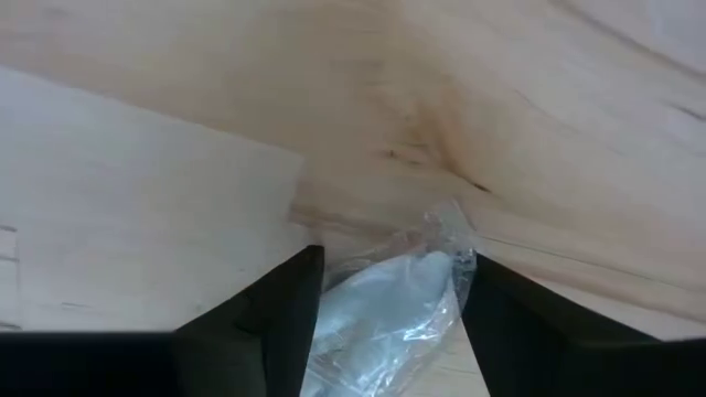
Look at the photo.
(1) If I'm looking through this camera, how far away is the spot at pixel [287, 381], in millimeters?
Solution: 74mm.
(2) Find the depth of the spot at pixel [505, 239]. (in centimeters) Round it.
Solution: 10cm.
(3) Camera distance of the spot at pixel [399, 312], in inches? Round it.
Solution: 4in.
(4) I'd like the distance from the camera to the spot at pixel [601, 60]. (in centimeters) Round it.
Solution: 8cm.
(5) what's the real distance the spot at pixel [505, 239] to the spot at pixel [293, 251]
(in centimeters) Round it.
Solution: 6cm.
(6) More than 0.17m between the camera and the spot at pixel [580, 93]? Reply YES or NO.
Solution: NO.
